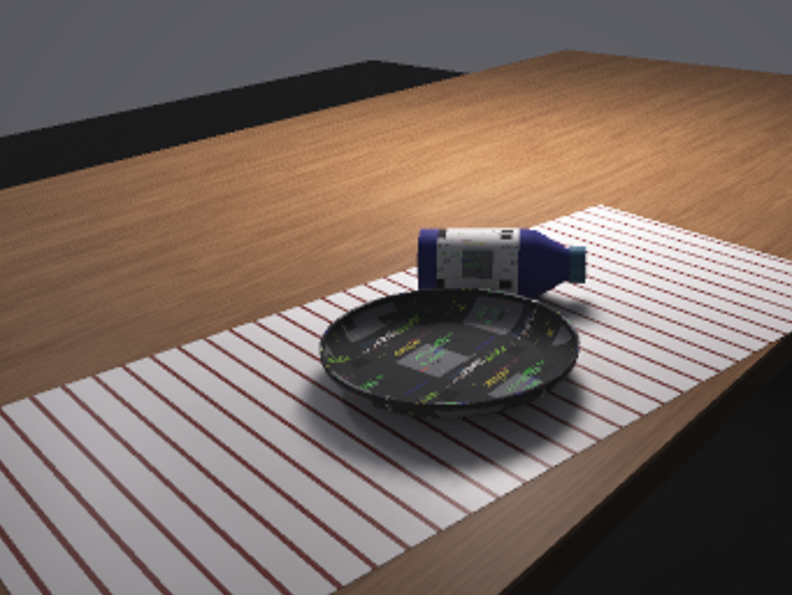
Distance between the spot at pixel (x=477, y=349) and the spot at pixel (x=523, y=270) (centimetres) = 9.1
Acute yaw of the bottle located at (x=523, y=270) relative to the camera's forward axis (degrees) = 81
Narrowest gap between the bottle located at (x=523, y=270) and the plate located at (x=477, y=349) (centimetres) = 1.5
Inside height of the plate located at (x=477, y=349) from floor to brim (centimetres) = 2.0
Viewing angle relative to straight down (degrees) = 66
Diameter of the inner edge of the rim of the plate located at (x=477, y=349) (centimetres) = 17.2
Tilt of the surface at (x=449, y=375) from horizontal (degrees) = 0
